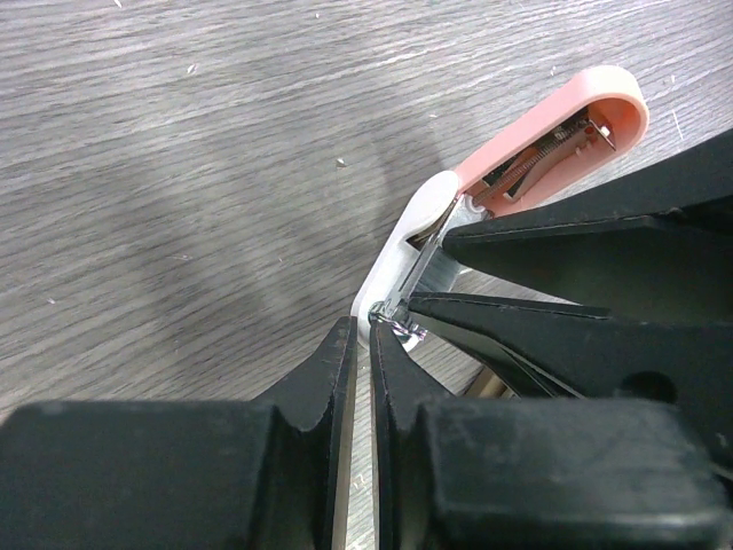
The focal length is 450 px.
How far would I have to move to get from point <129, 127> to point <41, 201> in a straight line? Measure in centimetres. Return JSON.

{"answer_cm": 3.1}

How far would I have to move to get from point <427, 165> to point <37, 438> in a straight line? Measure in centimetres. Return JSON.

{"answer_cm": 15.8}

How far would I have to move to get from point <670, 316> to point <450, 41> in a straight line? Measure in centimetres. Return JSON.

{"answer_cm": 13.0}

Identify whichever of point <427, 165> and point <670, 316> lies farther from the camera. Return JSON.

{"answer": "point <427, 165>"}

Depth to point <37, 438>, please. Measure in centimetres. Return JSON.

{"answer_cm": 3.2}

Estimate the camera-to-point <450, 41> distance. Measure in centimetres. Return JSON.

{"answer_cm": 17.7}

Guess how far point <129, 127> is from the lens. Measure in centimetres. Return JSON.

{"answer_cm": 12.7}

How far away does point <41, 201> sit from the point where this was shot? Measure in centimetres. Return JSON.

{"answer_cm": 11.8}

